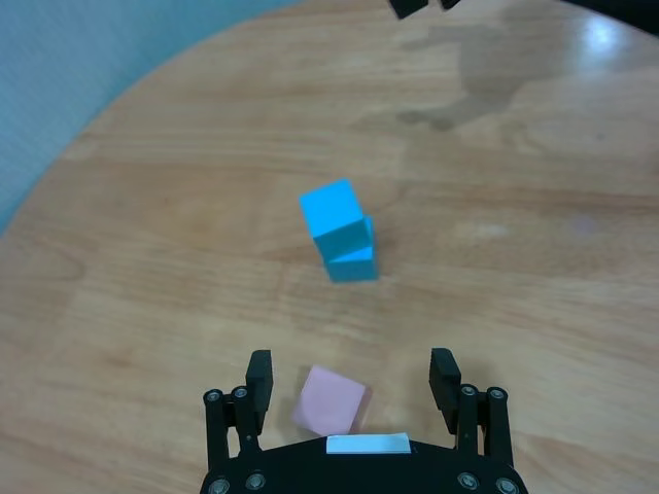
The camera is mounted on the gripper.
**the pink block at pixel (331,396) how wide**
0.030 m

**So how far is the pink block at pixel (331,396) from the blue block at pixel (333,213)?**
0.096 m

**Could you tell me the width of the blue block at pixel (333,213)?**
0.030 m

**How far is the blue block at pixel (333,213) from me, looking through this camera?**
0.221 m

